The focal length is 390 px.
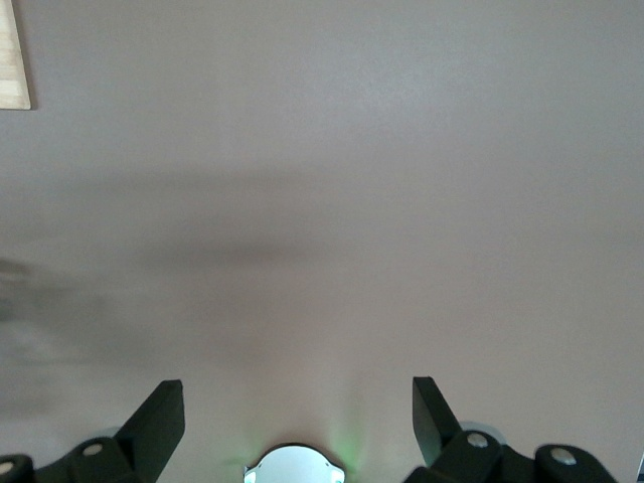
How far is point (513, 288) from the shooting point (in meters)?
0.627

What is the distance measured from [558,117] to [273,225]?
0.442m

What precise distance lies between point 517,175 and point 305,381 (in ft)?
1.564

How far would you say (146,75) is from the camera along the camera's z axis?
527 mm

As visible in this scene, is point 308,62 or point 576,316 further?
point 576,316

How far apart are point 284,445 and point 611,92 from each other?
0.773 metres

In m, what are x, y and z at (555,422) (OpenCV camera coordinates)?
(0.423, 0.328, 0.705)

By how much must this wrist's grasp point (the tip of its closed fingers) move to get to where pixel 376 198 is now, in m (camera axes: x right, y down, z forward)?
(0.089, -0.126, 0.417)

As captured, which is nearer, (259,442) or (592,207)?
(592,207)

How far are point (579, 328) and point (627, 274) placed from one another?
11.5 cm

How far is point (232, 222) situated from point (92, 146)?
226 millimetres

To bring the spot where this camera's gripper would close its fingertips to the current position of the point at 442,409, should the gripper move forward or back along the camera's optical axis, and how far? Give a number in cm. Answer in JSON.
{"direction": "back", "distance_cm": 4.1}

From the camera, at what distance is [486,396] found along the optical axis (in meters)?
0.687

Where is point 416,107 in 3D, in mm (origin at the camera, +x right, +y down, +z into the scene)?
(128, -191, 544)

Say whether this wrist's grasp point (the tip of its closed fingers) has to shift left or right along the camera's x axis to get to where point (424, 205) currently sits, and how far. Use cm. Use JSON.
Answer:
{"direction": "right", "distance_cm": 16.0}

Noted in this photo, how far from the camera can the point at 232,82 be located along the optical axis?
53.1cm

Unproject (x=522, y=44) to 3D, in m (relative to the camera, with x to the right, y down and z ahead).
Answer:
(0.268, -0.269, 0.522)

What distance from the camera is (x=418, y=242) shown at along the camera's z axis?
602 mm

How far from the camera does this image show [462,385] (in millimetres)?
680

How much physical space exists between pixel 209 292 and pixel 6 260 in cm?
31.7

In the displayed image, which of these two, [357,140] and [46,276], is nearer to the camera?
[357,140]

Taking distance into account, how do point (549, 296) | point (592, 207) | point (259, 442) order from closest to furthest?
point (592, 207) < point (549, 296) < point (259, 442)

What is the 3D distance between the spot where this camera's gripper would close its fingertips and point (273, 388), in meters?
0.554

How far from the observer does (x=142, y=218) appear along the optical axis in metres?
0.585

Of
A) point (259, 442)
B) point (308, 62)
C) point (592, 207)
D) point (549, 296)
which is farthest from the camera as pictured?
point (259, 442)

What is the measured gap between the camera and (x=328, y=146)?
558 millimetres

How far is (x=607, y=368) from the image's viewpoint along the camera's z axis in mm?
673
